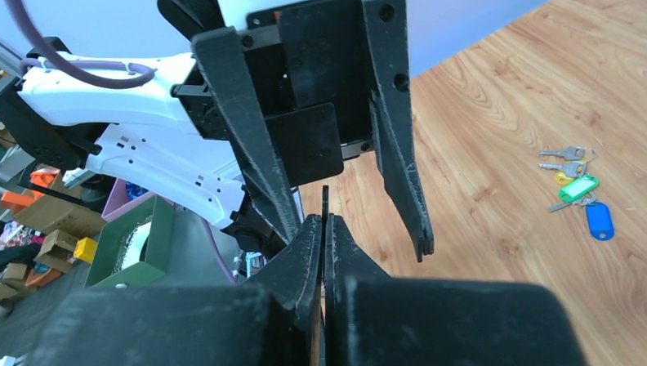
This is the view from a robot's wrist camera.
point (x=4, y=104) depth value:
33 cm
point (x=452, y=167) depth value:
55 cm
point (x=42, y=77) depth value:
34 cm
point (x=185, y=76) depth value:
31 cm
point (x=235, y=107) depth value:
16 cm
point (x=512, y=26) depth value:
66 cm
